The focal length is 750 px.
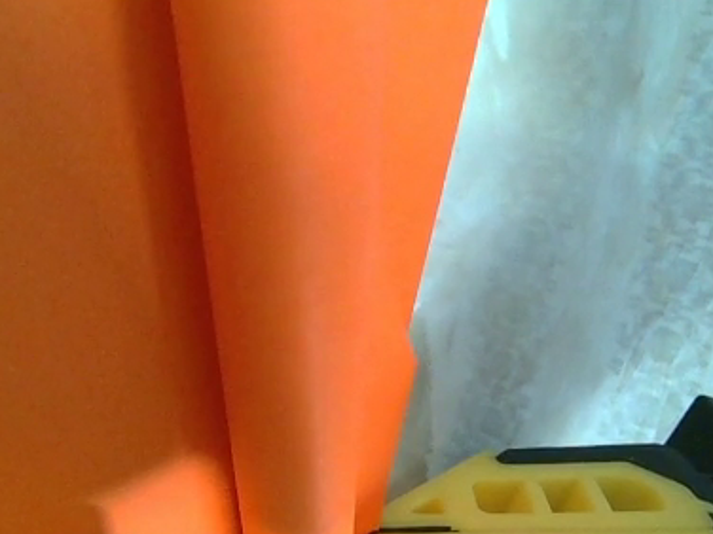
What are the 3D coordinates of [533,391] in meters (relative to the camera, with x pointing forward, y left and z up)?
(0.205, -0.046, -0.033)

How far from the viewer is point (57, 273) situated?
0.243ft

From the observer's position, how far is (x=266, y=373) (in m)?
0.089

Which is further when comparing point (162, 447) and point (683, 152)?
point (683, 152)

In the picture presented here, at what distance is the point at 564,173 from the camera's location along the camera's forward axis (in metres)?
0.186

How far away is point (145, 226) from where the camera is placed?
3.24 inches

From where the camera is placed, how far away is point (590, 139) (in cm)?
19.6

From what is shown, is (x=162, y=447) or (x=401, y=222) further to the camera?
(x=401, y=222)

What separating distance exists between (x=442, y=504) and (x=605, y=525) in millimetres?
29

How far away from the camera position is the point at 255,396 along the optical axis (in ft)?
0.298

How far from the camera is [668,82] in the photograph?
239 mm

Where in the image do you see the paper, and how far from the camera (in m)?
[281, 230], 0.082 m

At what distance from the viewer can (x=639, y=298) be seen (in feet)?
0.890

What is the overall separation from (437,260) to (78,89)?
85 millimetres

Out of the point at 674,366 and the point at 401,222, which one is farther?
the point at 674,366

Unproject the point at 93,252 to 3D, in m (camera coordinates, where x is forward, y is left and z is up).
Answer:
(0.077, 0.028, 0.002)

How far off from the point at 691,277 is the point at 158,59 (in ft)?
0.985

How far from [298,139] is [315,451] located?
0.131 ft
